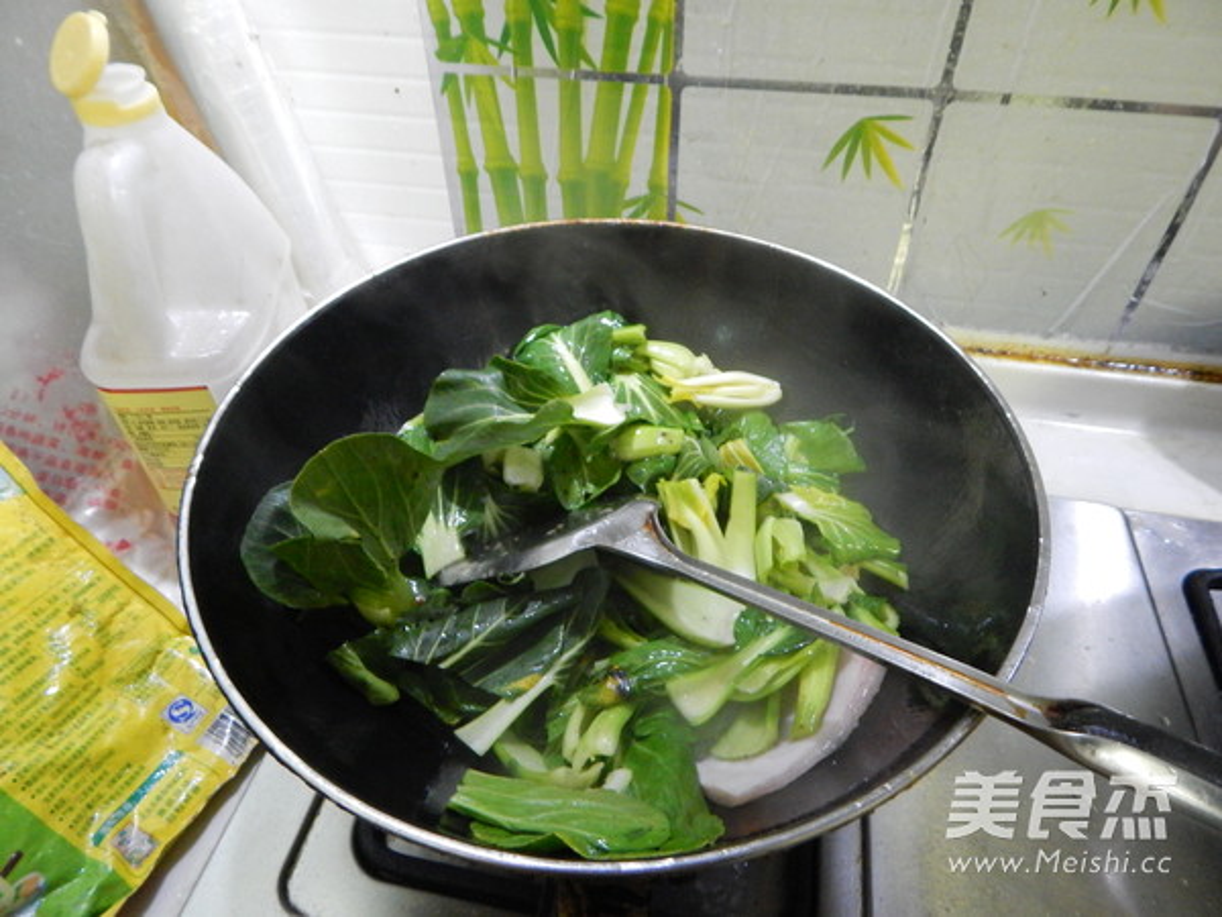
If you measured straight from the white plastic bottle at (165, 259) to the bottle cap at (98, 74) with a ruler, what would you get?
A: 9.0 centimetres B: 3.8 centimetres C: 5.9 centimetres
A
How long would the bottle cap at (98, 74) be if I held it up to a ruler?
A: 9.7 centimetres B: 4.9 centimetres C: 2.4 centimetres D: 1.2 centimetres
B
